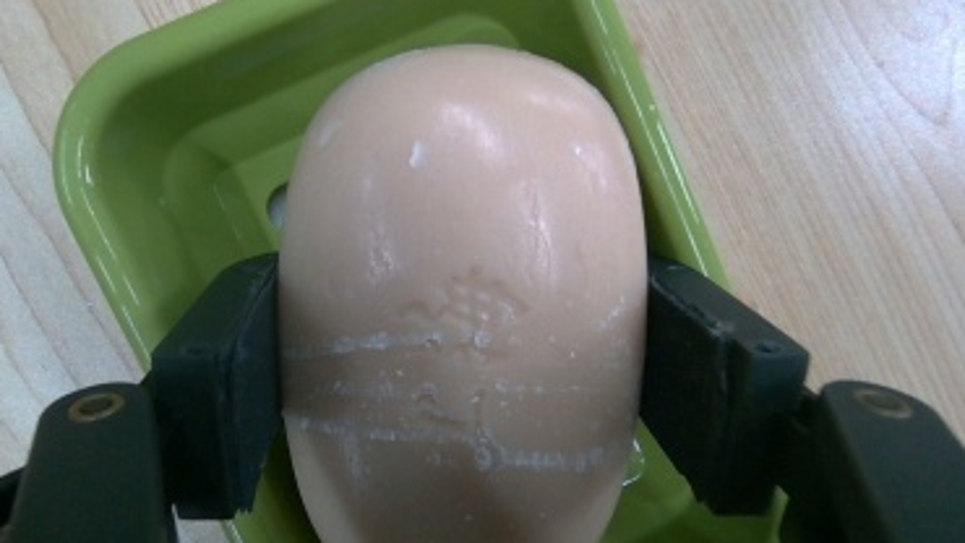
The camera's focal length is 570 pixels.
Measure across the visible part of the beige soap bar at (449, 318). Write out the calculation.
Physical size ≈ 5.4 cm
Edges: (280, 318), (642, 318)
Size in pixels = 642 - 280 = 362 px
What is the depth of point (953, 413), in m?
0.135
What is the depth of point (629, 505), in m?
0.124
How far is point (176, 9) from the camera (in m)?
0.118
